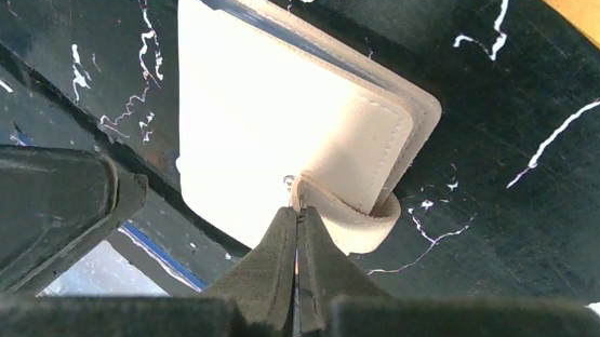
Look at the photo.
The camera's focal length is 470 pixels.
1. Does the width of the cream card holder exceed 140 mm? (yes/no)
No.
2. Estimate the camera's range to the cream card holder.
129 mm.
